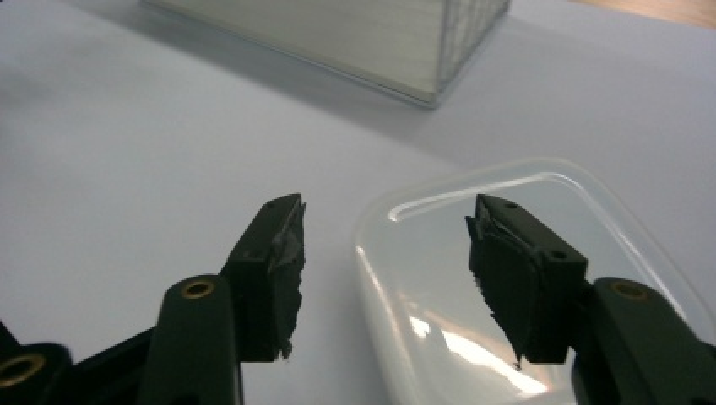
Can you see whether the surface at 465,61 or the lid located at 431,269 is farther from the camera? Answer: the surface at 465,61
How far into the scene is the surface at 228,193, counting from the camera? No need to be exact. Answer: 27 centimeters
What depth does the camera see the surface at 595,203 at? No need to be exact. Answer: 24 centimeters
Looking at this photo, what's the depth of the surface at 92,140? No need to be exact. Answer: 31 centimeters
